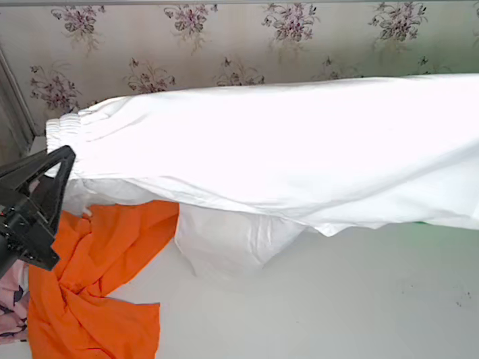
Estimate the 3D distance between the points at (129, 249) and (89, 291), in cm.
10.8
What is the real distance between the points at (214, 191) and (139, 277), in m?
0.468
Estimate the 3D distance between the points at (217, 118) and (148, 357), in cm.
57.9
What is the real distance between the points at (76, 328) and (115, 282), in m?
0.113
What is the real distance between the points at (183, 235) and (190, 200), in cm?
28.8
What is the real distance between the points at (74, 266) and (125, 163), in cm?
53.9
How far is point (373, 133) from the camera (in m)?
0.456
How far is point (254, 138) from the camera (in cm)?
45.5
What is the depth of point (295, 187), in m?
0.577
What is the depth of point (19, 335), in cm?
89.9
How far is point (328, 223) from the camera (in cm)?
66.0
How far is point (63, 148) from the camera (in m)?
0.445
